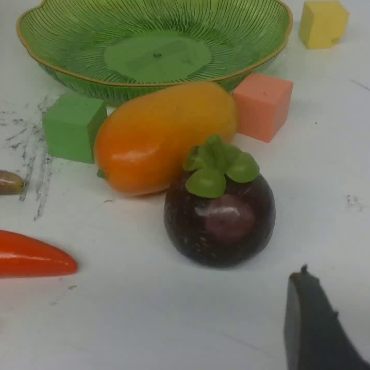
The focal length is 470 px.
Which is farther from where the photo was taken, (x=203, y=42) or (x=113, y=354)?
(x=203, y=42)

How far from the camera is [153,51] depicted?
472mm

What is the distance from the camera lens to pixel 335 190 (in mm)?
322

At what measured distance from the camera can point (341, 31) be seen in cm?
46.8

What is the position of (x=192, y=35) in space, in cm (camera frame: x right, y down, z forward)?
(0.7, -15.8, 49.7)

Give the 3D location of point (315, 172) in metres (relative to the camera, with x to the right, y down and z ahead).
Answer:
(0.093, -0.009, 0.337)

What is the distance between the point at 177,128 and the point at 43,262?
0.363ft

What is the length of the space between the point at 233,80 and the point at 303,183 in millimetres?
97

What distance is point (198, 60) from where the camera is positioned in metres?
0.458

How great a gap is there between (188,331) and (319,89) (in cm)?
26.5

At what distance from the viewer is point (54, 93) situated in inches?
16.38

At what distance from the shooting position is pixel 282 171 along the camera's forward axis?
0.337 meters

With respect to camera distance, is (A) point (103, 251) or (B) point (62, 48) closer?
(A) point (103, 251)

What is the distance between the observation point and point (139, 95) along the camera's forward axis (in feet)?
1.171

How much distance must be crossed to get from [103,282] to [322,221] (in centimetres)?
14.2

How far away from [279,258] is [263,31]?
0.855ft

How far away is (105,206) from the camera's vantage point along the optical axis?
31.1 cm

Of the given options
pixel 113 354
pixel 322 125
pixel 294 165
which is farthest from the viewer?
pixel 322 125

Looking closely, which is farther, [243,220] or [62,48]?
[62,48]

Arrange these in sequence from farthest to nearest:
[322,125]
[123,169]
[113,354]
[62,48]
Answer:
1. [62,48]
2. [322,125]
3. [123,169]
4. [113,354]

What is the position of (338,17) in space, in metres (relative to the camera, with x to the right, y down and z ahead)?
(0.148, -0.161, 0.459)

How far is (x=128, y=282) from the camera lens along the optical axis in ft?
0.868

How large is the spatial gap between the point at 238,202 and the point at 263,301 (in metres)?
0.059
